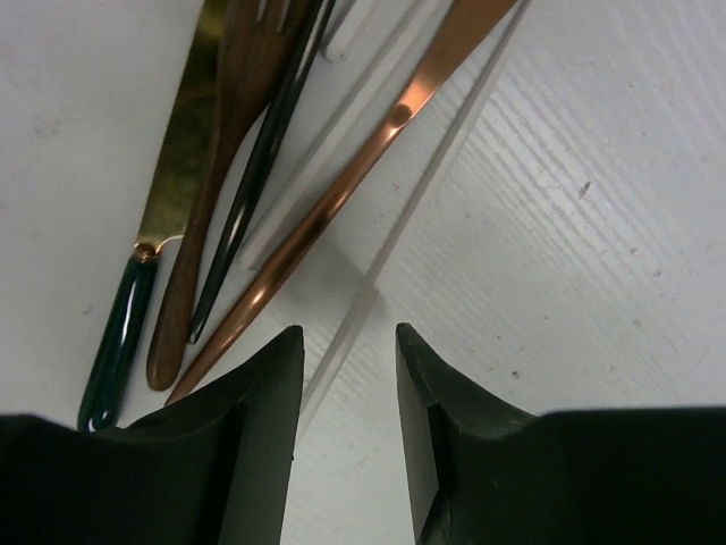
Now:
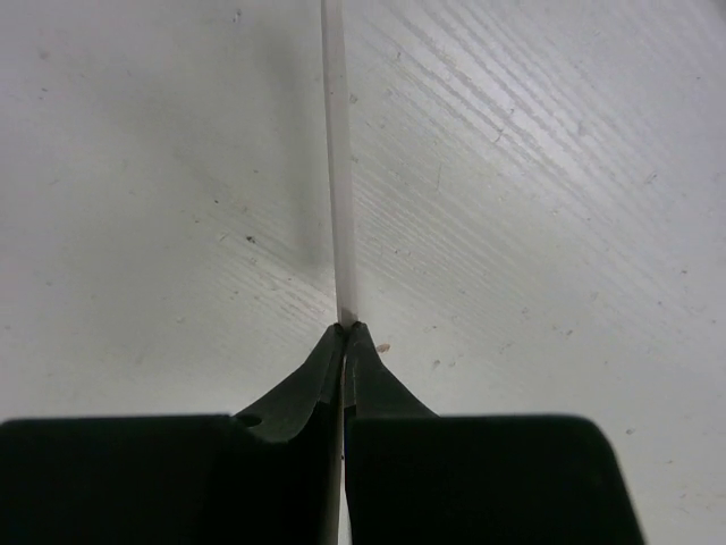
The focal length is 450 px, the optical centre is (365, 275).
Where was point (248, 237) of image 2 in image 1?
[514, 372]
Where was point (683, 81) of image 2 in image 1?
out of view
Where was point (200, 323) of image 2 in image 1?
hidden
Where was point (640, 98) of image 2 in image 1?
out of view
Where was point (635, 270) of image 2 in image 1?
out of view
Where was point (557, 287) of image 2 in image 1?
out of view
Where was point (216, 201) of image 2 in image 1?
[498, 336]
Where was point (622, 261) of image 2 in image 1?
out of view
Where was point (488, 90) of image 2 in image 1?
out of view
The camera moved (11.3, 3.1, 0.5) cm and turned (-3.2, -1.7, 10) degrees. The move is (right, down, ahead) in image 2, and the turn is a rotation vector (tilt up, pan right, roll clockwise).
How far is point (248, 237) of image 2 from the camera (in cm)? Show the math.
Same point in image 1: (514, 372)
Lens distortion: small
Without the rotation = (514, 372) rotated by (3.2, 1.7, -10) degrees = (540, 319)
Shift in x = 540 - 248 = 292 px
Pixels from centre = 540 - 365 = 175 px
Depth = (focal length * move right - pixels from centre * move ahead) / shift = (450 * 11.3 - 175 * 0.5) / 292 = (5085 - 87.5) / 292 = 4997.5 / 292 = 17.1 cm
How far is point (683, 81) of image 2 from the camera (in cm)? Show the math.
Same point in image 1: out of view, so can't triangulate
Estimated depth ≈ 15.4 cm
